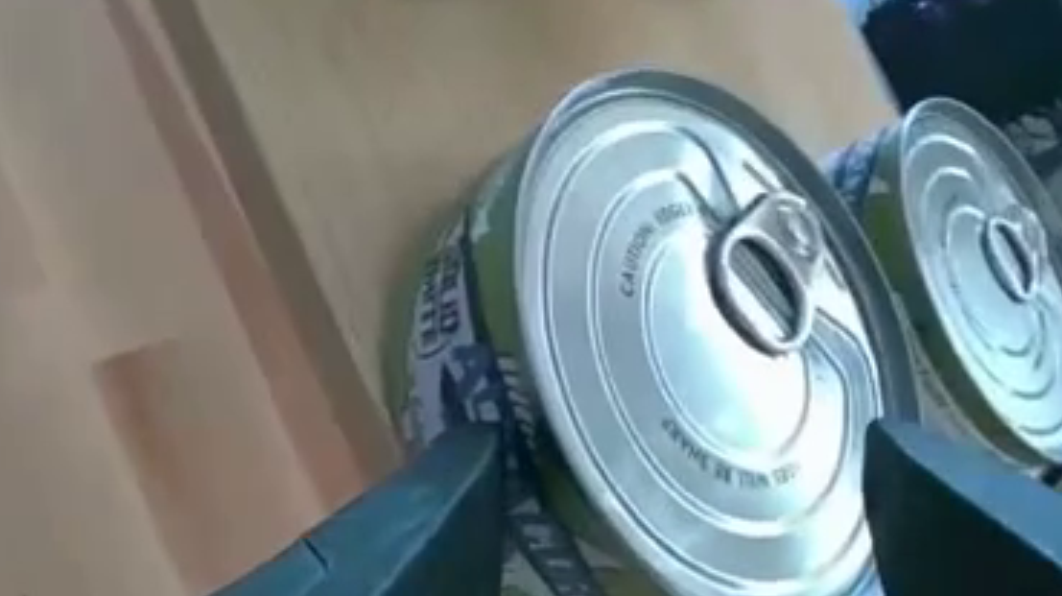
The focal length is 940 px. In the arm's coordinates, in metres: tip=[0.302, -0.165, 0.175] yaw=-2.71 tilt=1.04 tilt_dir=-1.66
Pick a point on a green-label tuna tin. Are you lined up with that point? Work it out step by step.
Green-label tuna tin: at (654, 323)
Going straight down, the gripper lands at: (644, 478)
Offset right in the picture ≈ 0.002 m
Offset up in the picture ≈ 0.022 m
Picture right, in the arm's axes = (cos(yaw), sin(yaw)) = (cos(-2.71), sin(-2.71)) = (-0.908, -0.418)
Picture up, in the arm's axes = (-sin(yaw), cos(yaw)) = (0.418, -0.908)
Move = offset right * picture right + offset up * picture up = 0.002 * (-0.908, -0.418) + 0.022 * (0.418, -0.908) = (0.007, -0.021) m
New position = tip + move = (0.302, -0.165) + (0.007, -0.021) = (0.309, -0.186) m
Distance to move = sqrt(0.007^2 + (-0.021)^2) = 0.022 m
Lined up (within 0.02 m)? 0.022 >= 0.02, so no
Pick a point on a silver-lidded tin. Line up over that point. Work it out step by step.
Silver-lidded tin: at (948, 197)
Going straight down, the gripper lands at: (644, 478)
Offset right in the picture ≈ 0.091 m
Offset up in the picture ≈ 0.081 m
Picture right, in the arm's axes = (cos(yaw), sin(yaw)) = (cos(-2.71), sin(-2.71)) = (-0.908, -0.418)
Picture up, in the arm's axes = (-sin(yaw), cos(yaw)) = (0.418, -0.908)
Move = offset right * picture right + offset up * picture up = 0.091 * (-0.908, -0.418) + 0.081 * (0.418, -0.908) = (-0.049, -0.112) m
New position = tip + move = (0.302, -0.165) + (-0.049, -0.112) = (0.253, -0.277) m
Distance to move = sqrt((-0.049)^2 + (-0.112)^2) = 0.122 m
Lined up before moving (within 0.02 m)? 0.122 >= 0.02, so no
